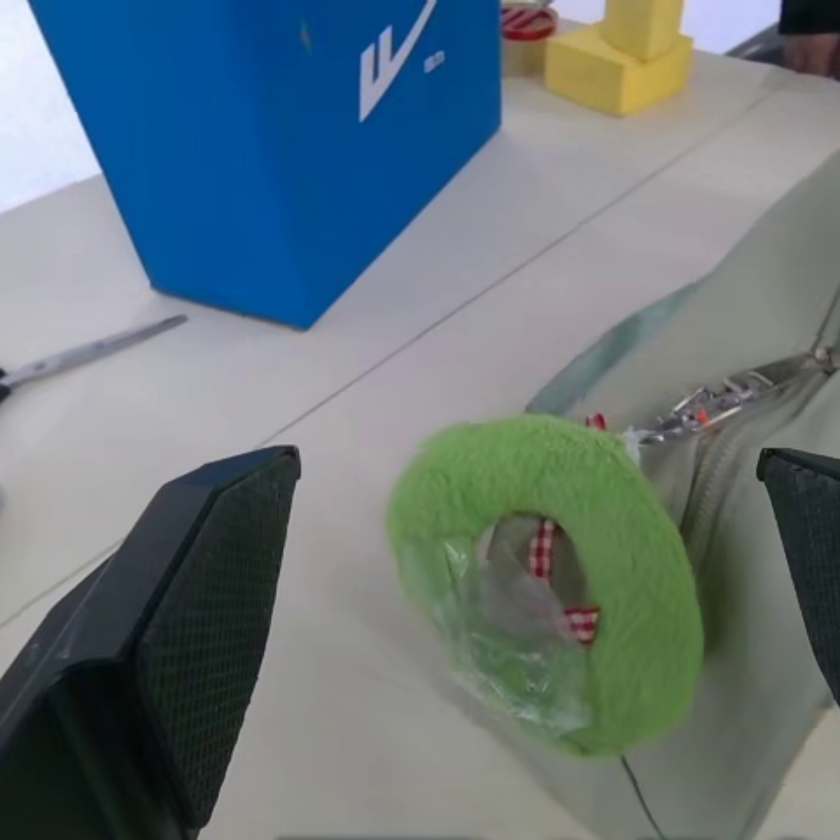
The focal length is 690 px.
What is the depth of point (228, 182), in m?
0.363
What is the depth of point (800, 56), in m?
0.696
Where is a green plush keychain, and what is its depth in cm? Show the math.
Location: (548, 468)
Edges: (459, 428), (650, 737)
Span in pixels = sqrt((650 - 459)^2 + (737 - 428)^2) = 363 px
Real span ≈ 6.8 cm
Depth = focal length * real span / span in pixels = 690 * 6.8 / 363 = 12.9 cm
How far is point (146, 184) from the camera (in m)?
0.390
